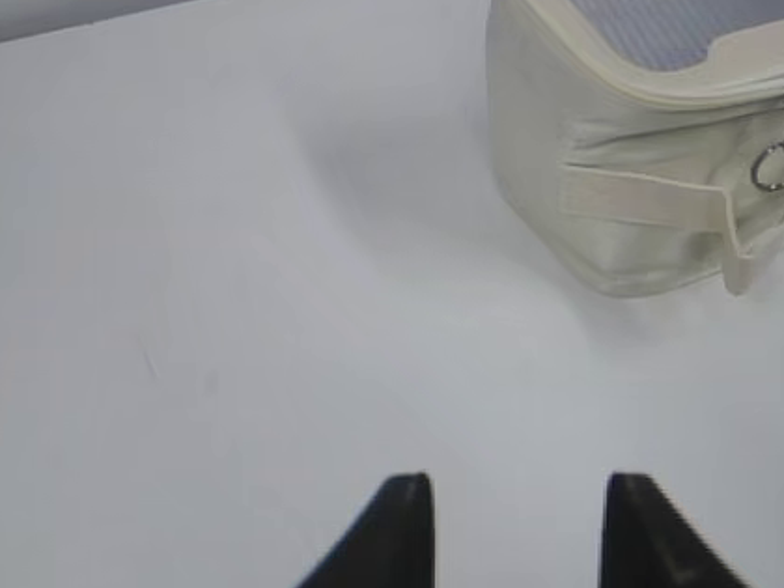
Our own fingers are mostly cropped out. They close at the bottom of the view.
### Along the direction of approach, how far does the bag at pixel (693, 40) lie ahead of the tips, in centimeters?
Around 31.3 cm

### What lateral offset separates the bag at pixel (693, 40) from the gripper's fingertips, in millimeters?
81 mm right

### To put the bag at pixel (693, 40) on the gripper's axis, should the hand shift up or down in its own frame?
Up

